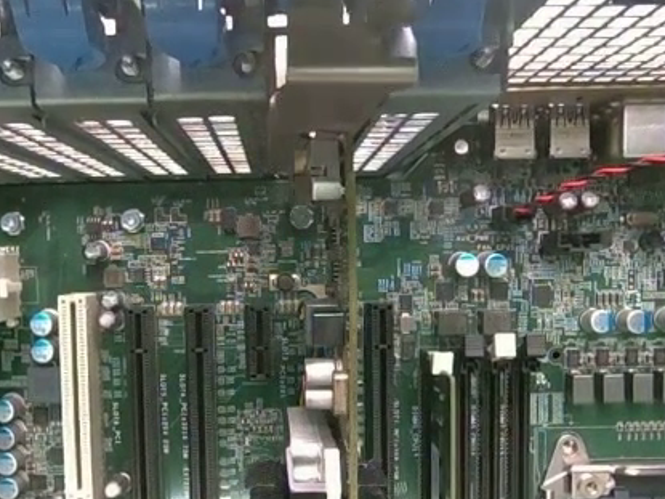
**Question:** How far is the surface at [132, 270] located from the surface at [359, 215]? I need it in m.
**Answer:** around 0.08 meters

**Question:** How far is the surface at [425, 292] located from the surface at [237, 299]? I need it in m.
**Answer:** around 0.07 meters

**Question:** How far is the surface at [201, 183] located from the surface at [109, 116]? I need it in m.
**Answer:** around 0.10 meters

**Question:** Can you tell me which is farther away, the surface at [201, 183] or the surface at [109, 116]?
**Answer:** the surface at [201, 183]

**Question:** Let me know the depth of the surface at [132, 270]. I need it in m.
**Answer:** around 0.21 meters

